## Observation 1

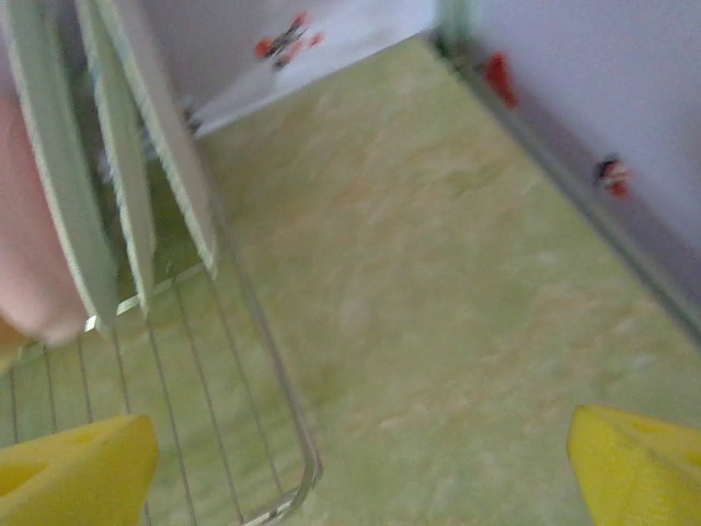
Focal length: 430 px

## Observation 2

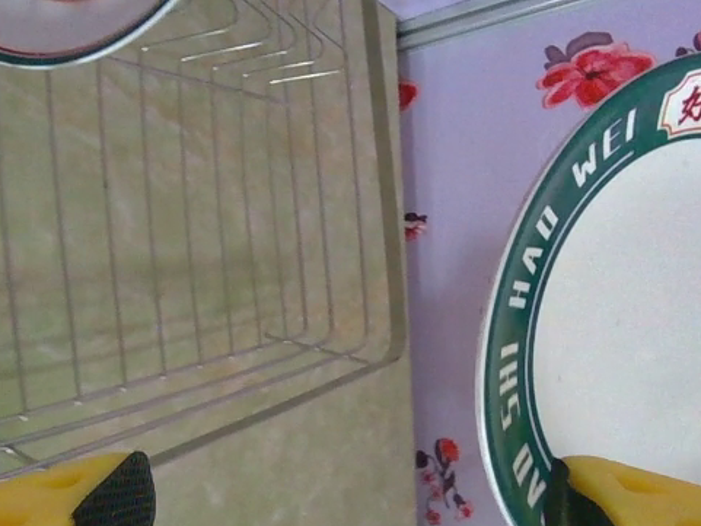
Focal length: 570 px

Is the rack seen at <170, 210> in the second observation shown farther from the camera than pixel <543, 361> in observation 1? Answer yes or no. yes
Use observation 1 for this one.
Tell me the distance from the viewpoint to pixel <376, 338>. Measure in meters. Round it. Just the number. 0.33
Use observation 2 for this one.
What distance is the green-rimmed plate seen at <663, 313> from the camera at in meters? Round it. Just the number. 0.20
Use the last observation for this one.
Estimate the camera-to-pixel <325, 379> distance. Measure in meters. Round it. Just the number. 0.55
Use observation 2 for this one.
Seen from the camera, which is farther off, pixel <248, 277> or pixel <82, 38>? pixel <248, 277>
